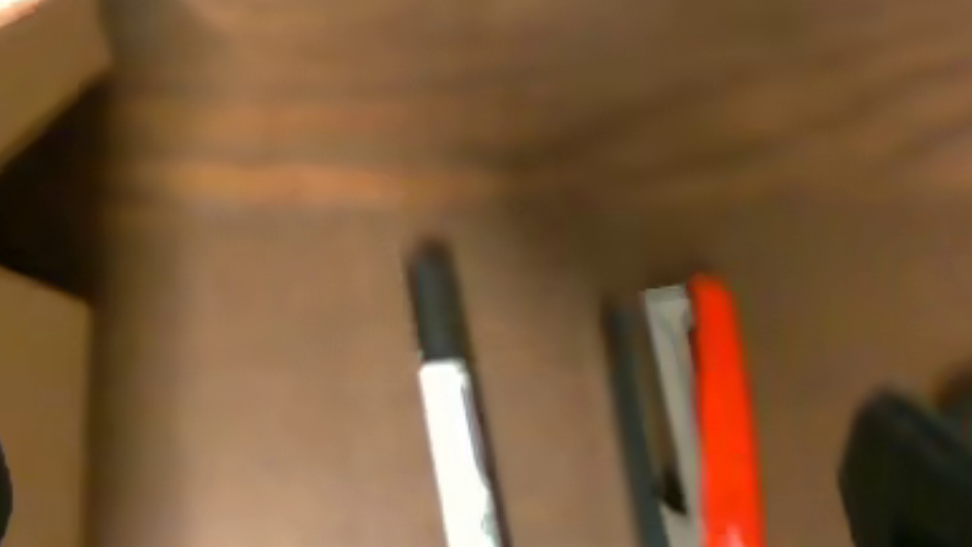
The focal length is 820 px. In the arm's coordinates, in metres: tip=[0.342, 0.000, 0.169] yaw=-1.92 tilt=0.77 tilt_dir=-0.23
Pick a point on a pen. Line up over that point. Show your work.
Pen: pixel (467, 495)
Going straight down, the gripper lands at: (460, 467)
Error right in the image ≈ 0.002 m
Error up in the image ≈ -0.008 m
Image right, in the arm's axes = (cos(yaw), sin(yaw)) = (cos(-1.92), sin(-1.92)) = (-0.342, -0.940)
Image up, in the arm's axes = (-sin(yaw), cos(yaw)) = (0.940, -0.342)
Move = error right × image right + error up × image up = 0.002 × (-0.342, -0.940) + (-0.008) × (0.940, -0.342) = (-0.008, 0.001) m
Goal = tip + move = (0.342, 0.000) + (-0.008, 0.001) = (0.334, 0.001) m
Length of the move = √((-0.008)² + 0.001²) = 0.008 m
Lined up before moving (within 0.02 m)? 0.008 < 0.02, so yes
